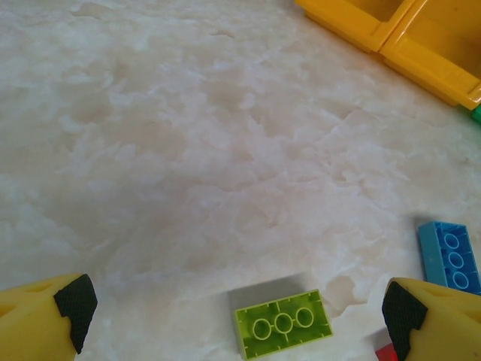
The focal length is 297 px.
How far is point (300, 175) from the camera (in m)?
0.282
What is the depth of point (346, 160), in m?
0.298
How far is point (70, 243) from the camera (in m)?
0.227
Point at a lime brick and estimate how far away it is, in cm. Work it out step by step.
Pixel: (283, 323)
Edge pixels: (237, 336), (324, 310)
Apparent span = sqrt((324 - 237)^2 + (336 - 310)^2) = 91 px
Actual span ≈ 6.5 cm
Depth = focal length * actual span / apparent span = 297 * 6.5 / 91 = 21.2 cm
